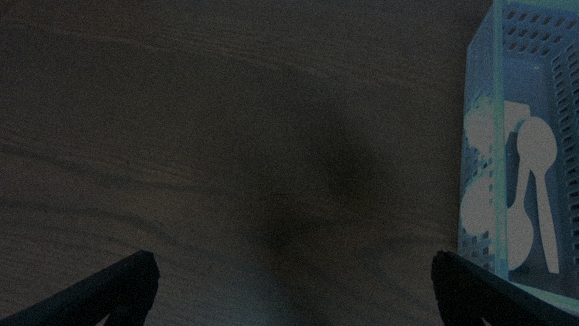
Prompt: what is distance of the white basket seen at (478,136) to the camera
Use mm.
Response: 288 mm.

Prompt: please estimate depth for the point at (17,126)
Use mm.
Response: 369 mm.

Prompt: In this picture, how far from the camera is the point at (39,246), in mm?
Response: 306 mm.

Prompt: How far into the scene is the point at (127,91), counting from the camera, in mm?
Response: 387 mm.

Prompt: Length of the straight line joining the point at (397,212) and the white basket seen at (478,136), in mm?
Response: 109 mm.

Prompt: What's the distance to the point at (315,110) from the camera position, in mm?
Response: 364 mm.

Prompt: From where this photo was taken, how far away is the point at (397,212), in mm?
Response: 309 mm.

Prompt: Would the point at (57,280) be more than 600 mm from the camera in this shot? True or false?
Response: False.

